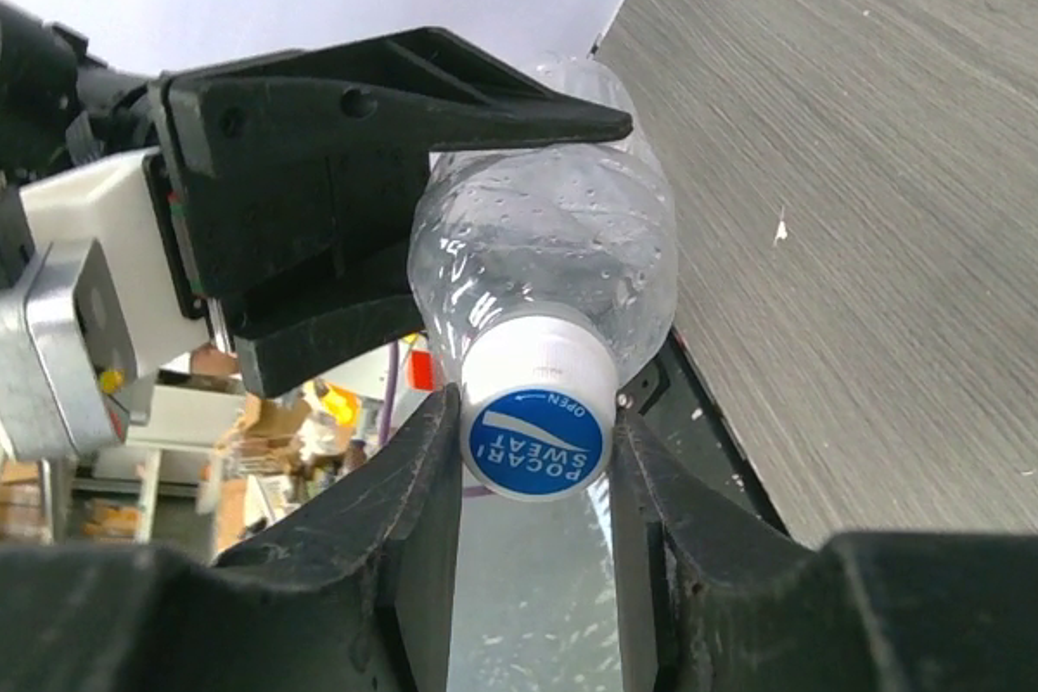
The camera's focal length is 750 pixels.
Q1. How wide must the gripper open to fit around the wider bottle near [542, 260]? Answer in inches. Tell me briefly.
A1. To grasp the wider bottle near [542, 260], the gripper must open about 2.5 inches.

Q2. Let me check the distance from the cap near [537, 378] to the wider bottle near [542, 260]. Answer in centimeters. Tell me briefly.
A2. The estimated distance from the wider bottle near [542, 260] to the cap near [537, 378] is 4.8 centimeters.

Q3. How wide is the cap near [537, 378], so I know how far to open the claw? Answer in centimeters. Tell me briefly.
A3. To fit around the cap near [537, 378], the fingers should spread 2.8 centimeters.

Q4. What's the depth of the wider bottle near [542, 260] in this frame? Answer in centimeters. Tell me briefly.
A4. Looking through the camera, the wider bottle near [542, 260] is about 17.8 centimeters away.

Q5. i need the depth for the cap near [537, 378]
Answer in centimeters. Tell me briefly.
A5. The cap near [537, 378] lies at roughly 13.7 centimeters from the camera.

